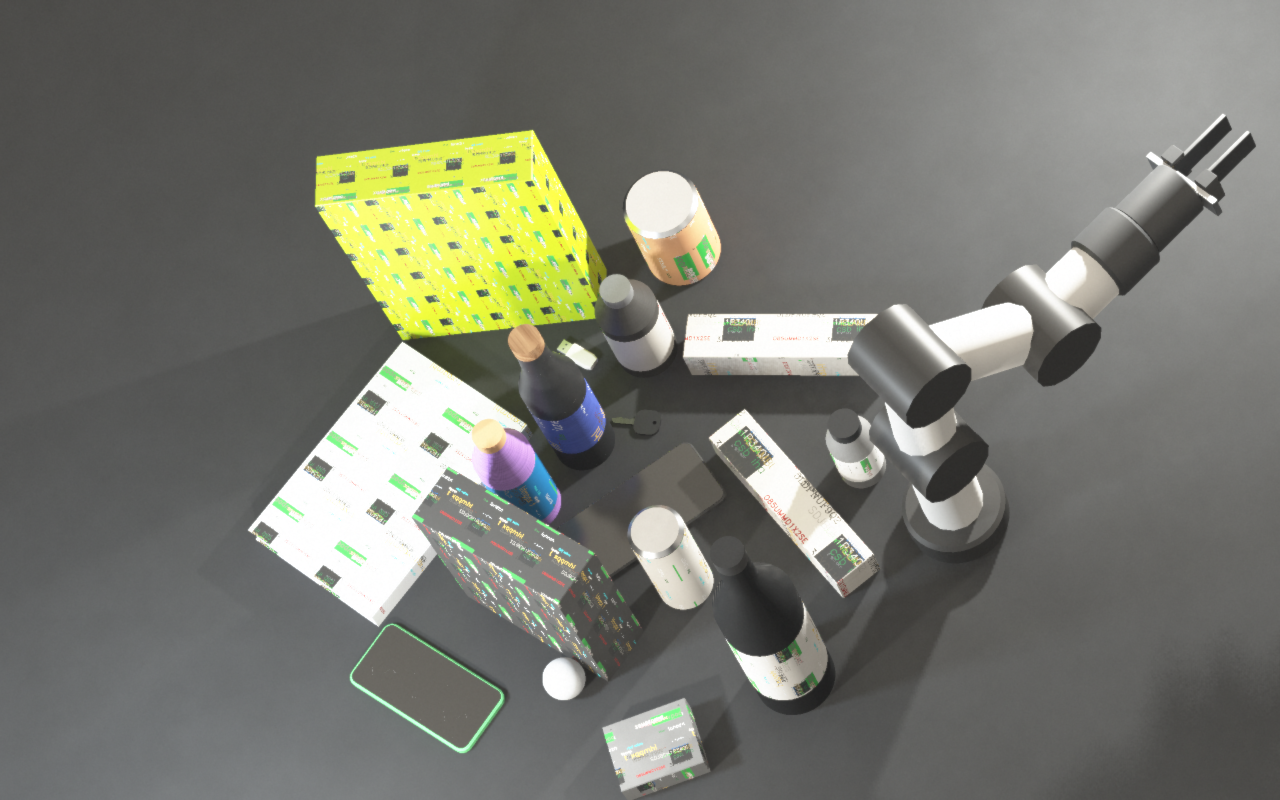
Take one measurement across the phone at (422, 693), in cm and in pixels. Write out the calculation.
Physical size ≈ 7.1 cm
Edges: (407, 719), (447, 656)
Size in the image = √((447 − 407)² + (719 − 656)²) = 75 px
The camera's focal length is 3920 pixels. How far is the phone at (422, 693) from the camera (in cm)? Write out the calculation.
Depth = focal length × physical size / size in the image = 3920 × 7.1 / 75 = 371.1 cm
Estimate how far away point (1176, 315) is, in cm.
368.1
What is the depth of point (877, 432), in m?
3.489
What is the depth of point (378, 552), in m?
3.743
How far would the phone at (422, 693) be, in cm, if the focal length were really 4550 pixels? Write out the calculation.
Depth = focal length × physical size / size in the image = 4550 × 7.1 / 75 = 430.7 cm
